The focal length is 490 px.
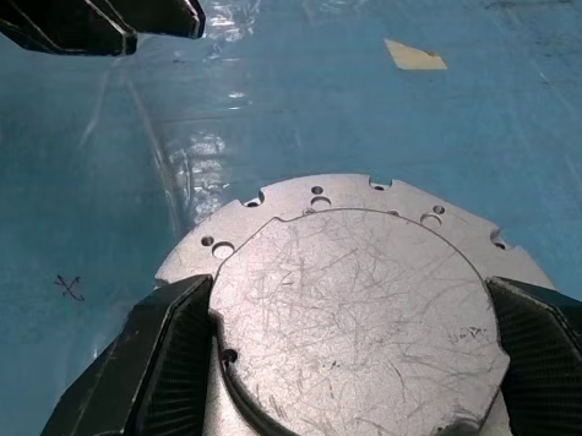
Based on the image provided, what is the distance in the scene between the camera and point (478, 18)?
0.274 m

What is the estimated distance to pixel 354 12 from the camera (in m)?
0.273

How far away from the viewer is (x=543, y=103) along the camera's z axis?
22.4 centimetres

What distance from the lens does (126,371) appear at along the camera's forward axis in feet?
0.217

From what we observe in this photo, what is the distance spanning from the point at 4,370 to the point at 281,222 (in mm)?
91

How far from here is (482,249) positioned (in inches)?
4.20

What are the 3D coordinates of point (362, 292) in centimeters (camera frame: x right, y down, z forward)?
(1.4, 1.4, 9.3)

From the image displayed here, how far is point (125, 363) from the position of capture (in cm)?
6.8

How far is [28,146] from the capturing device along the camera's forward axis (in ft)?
0.632

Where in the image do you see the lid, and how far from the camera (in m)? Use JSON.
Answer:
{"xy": [355, 326], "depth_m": 0.088}

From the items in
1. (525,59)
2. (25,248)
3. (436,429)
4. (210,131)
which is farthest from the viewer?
(525,59)

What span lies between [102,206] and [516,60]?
21.0 cm

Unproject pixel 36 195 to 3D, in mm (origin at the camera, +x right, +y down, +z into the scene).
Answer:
(-92, -8, 175)

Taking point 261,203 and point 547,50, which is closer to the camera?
point 261,203

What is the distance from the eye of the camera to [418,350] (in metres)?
0.084

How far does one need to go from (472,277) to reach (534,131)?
141 millimetres

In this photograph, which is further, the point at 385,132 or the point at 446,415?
the point at 385,132

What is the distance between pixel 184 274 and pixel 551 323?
2.73 inches
